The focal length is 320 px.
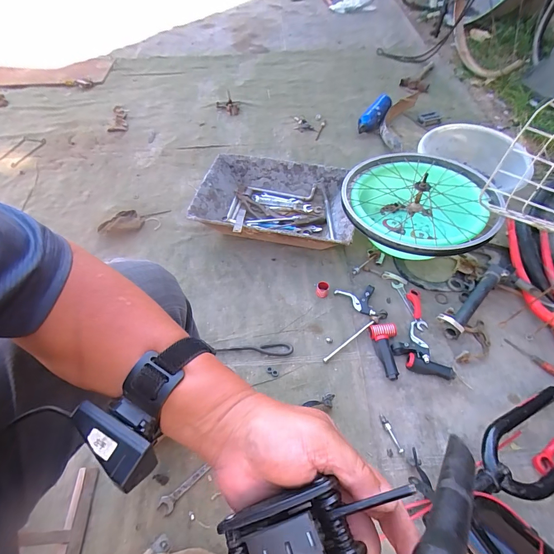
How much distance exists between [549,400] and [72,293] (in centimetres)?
87.3

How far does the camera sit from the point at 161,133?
4.415ft

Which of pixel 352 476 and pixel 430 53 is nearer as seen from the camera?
pixel 352 476

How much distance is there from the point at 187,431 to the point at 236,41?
1897 millimetres

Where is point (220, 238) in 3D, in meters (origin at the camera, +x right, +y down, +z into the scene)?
(-0.180, -0.123, 1.011)

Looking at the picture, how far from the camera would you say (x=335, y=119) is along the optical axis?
49.14 inches

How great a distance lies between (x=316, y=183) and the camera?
1.021 metres

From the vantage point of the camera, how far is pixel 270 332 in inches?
32.37

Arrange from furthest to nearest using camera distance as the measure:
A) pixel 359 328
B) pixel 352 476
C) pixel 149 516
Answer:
1. pixel 359 328
2. pixel 149 516
3. pixel 352 476

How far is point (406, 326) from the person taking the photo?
806 mm

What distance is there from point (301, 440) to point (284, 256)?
761mm

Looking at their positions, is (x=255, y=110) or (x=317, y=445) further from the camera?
(x=255, y=110)

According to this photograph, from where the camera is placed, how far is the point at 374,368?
0.755 m

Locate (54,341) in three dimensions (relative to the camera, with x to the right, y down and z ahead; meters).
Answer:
(-0.173, 0.050, 0.248)

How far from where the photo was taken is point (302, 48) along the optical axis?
158.6cm

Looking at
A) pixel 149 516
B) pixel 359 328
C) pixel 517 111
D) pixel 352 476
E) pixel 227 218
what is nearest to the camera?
pixel 352 476

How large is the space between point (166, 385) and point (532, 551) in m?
0.648

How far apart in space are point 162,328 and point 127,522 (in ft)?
1.868

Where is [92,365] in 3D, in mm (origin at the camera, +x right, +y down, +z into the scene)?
(-144, 69, 249)

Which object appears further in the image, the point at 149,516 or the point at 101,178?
the point at 101,178

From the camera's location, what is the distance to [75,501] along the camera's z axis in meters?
0.607

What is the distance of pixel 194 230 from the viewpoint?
3.372ft

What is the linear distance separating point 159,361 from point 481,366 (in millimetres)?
765
